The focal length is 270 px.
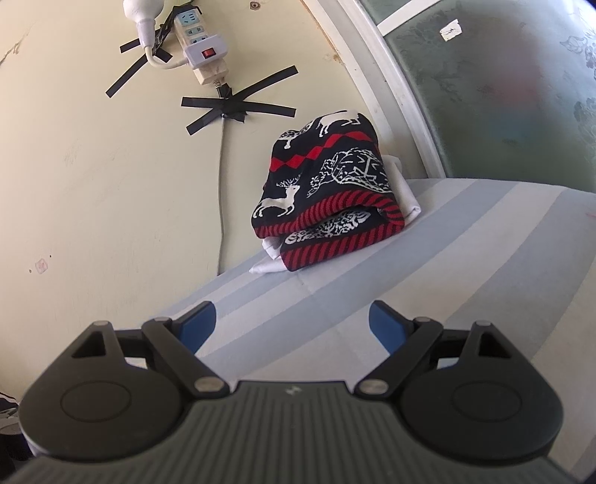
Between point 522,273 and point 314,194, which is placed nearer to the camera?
point 522,273

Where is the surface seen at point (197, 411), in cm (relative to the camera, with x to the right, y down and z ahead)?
(-1.9, 3.6, 4.6)

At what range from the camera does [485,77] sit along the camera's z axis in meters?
0.245

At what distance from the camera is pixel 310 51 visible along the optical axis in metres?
0.455

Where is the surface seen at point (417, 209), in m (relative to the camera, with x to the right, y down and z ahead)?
(0.127, -0.027, 0.253)

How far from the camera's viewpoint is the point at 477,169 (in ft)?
1.178

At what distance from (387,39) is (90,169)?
0.569m

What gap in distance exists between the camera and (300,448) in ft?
0.123

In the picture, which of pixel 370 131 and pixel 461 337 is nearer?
pixel 461 337

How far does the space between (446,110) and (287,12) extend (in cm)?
37.2

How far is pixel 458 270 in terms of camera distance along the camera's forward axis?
158mm

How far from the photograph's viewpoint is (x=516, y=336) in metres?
0.091

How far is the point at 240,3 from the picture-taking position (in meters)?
0.400

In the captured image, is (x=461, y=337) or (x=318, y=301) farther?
(x=318, y=301)

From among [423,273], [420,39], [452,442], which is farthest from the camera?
[420,39]

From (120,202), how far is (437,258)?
1.563 feet

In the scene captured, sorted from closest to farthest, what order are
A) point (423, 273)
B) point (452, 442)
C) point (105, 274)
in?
point (452, 442) < point (423, 273) < point (105, 274)

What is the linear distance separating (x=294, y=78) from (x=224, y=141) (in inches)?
7.16

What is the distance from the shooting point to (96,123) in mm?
377

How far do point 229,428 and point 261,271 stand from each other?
1.034 ft

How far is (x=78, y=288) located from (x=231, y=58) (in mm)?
530

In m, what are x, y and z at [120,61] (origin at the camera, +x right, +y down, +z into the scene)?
(-0.319, -0.331, 0.364)

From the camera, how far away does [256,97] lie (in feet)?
1.464
